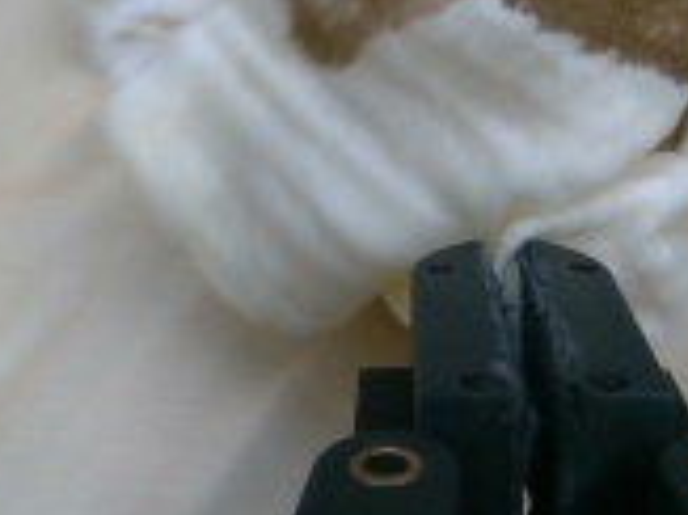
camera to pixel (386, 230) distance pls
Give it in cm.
11.1
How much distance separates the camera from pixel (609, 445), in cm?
7.4
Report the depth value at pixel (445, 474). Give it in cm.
6.9
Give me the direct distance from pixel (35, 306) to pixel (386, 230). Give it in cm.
7.1
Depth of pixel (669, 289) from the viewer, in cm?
11.9
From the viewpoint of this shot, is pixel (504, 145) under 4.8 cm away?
no
